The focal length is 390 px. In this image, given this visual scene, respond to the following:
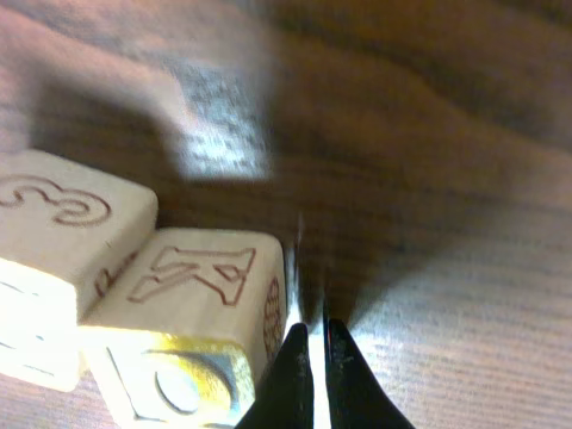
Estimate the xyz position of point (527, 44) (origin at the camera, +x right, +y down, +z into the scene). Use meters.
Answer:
(0.039, -0.028, 0.060)

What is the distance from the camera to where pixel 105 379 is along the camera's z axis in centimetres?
7.1

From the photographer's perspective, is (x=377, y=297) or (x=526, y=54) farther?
(x=377, y=297)

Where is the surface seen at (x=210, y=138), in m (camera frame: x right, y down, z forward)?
(-0.015, -0.015, 0.077)

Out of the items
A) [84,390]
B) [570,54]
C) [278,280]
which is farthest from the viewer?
[84,390]

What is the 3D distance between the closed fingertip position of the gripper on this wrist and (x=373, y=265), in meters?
0.028

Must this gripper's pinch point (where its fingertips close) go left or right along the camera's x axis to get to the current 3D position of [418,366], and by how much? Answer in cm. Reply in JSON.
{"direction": "right", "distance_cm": 3.0}

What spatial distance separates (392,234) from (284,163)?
2.7 cm

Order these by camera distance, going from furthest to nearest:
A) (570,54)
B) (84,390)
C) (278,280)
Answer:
(84,390) > (278,280) > (570,54)

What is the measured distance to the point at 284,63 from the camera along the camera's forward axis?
0.223 feet

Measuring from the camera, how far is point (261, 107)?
2.85 inches

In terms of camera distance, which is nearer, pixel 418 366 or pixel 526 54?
pixel 526 54

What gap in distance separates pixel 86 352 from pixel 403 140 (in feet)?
0.222

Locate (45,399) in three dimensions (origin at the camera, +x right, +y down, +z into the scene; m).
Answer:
(-0.082, 0.063, 0.136)

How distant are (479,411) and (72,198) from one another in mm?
116

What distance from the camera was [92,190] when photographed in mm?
80

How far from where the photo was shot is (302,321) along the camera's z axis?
98mm

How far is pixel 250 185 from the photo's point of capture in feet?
0.266

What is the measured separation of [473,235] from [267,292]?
44 millimetres

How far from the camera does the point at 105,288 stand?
2.78 inches

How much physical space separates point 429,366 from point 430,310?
0.065 ft

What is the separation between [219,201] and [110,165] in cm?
2.4

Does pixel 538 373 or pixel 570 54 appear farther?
pixel 538 373

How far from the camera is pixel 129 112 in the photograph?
0.077 meters

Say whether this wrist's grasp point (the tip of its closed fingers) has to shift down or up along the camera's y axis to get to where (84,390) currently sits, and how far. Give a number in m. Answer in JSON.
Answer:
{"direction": "down", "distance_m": 0.023}

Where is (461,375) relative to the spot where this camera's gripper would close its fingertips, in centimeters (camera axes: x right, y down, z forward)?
(4.1, 0.8, 0.5)

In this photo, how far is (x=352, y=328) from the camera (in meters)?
0.097
